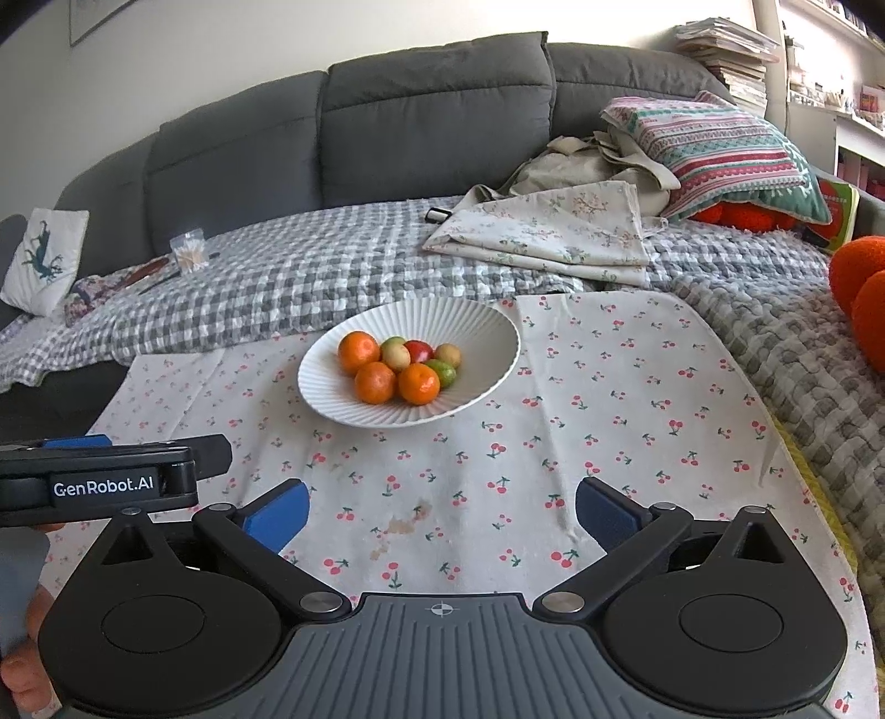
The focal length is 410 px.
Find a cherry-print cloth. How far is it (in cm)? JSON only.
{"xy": [609, 399], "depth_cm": 35.4}
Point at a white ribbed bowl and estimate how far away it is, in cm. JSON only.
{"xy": [487, 338], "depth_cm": 41.3}
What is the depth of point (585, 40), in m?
0.835
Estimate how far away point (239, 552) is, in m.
0.068
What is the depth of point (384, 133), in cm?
85.0
